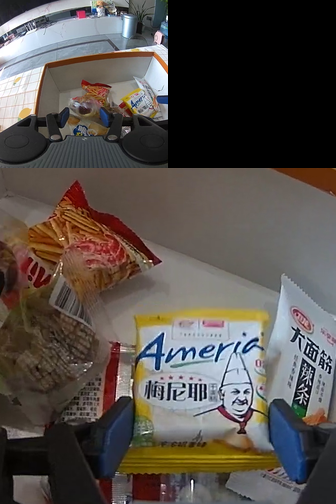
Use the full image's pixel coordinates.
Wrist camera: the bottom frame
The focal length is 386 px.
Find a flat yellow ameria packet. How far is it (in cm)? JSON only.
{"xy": [201, 375], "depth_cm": 13.8}
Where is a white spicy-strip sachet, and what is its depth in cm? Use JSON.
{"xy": [304, 350], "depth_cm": 21.8}
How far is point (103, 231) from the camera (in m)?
0.210
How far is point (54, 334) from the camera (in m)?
0.169
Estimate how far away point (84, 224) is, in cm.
20.8
